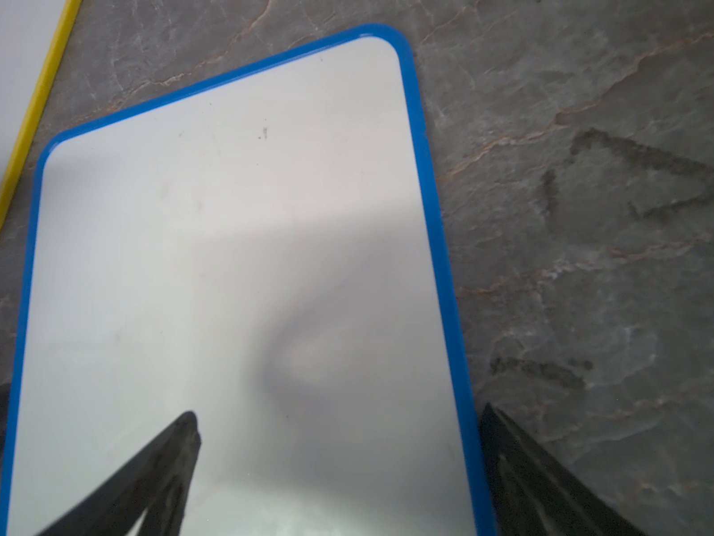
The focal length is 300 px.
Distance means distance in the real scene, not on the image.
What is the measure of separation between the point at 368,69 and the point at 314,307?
9.6 cm

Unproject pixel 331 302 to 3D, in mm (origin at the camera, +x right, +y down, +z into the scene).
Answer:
(-10, 12, 116)

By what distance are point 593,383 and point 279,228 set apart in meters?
0.12

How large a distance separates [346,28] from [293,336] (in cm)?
12.8

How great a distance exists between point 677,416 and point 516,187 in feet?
0.24

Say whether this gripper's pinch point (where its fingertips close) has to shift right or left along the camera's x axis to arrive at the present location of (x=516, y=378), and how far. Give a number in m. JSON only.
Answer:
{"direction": "right", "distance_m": 0.057}

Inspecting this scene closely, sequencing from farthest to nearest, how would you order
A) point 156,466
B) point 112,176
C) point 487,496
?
point 112,176
point 487,496
point 156,466

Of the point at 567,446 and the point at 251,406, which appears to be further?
the point at 251,406

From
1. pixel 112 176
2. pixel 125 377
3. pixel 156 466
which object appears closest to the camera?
pixel 156 466

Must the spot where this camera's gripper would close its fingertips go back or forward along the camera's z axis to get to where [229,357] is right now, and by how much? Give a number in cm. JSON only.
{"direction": "forward", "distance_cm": 2.5}

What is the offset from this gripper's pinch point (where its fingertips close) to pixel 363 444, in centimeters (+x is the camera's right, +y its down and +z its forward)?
(0.8, 0.8, 1.0)

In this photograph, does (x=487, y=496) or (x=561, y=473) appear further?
(x=487, y=496)

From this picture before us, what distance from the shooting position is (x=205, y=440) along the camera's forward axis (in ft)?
0.39

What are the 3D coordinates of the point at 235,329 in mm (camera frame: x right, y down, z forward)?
(-51, 24, 122)

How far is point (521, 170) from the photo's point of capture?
4.29 inches

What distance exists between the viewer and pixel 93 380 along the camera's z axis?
0.441ft

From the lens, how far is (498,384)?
10.0cm

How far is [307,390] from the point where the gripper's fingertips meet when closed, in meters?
0.02

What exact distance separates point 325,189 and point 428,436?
0.303 feet

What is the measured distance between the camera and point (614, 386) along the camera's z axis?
94 millimetres

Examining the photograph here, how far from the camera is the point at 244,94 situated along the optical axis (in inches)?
5.51

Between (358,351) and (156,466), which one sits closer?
(156,466)

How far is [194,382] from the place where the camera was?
0.404 feet

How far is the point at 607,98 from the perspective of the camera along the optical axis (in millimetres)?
107

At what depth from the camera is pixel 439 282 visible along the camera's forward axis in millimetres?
109

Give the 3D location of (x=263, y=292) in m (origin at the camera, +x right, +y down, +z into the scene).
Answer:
(-0.039, 0.009, 0.122)

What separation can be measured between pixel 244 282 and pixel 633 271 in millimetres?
135
